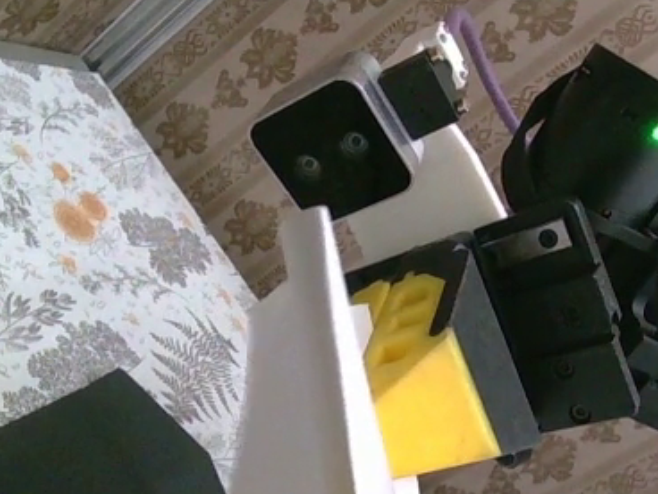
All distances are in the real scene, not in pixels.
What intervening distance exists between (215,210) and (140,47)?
207 millimetres

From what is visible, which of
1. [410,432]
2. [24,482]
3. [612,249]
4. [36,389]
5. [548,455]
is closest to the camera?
[410,432]

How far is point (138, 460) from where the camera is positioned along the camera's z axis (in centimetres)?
47.2

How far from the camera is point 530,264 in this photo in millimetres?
214

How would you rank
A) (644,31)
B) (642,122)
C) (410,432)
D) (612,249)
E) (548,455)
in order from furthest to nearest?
(548,455) > (644,31) > (612,249) > (642,122) > (410,432)

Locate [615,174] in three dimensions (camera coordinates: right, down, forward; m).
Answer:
(0.108, -0.027, 0.259)

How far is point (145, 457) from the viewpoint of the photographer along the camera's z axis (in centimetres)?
47.8

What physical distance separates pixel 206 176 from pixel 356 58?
66.4 cm

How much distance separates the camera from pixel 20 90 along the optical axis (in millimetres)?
641

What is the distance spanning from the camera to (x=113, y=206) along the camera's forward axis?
654 mm

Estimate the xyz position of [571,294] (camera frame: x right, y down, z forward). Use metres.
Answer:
(0.073, 0.014, 0.205)

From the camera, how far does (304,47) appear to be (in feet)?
2.634

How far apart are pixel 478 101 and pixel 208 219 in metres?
0.348

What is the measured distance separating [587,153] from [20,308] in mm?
381

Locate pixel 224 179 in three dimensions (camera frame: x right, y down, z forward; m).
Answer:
(-0.124, -0.079, 0.850)

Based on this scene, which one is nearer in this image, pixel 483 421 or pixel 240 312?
pixel 483 421

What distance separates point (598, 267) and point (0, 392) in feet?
1.173

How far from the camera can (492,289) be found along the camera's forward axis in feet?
0.695

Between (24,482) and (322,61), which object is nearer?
(24,482)

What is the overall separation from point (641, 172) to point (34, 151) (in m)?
0.507

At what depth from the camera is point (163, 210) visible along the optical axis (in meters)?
0.730

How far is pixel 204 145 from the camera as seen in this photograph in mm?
850

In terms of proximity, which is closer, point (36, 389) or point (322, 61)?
point (36, 389)
